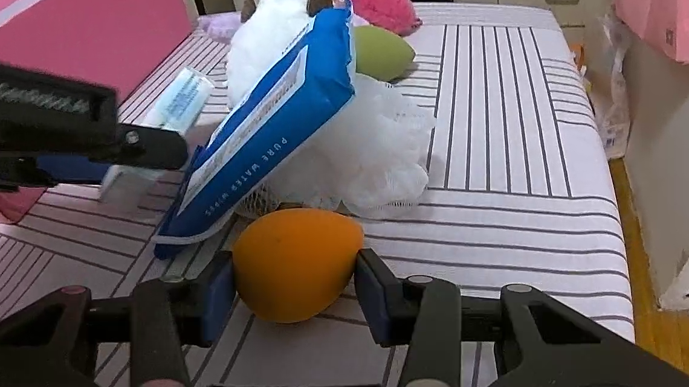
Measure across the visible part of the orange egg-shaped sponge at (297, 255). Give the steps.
True size ≈ 3.9 cm
Edge pixels: (297, 208), (297, 321)
Size in the image = 321 - 208 = 113 px
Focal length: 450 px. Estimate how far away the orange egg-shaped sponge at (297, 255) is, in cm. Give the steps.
Depth = focal length · true size / size in the image = 450 · 3.9 / 113 = 15.5 cm
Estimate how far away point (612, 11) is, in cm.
83.0
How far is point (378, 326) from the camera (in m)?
0.115
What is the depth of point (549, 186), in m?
0.181
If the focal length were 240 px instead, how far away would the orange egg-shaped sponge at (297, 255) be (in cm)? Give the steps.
Depth = focal length · true size / size in the image = 240 · 3.9 / 113 = 8.3 cm
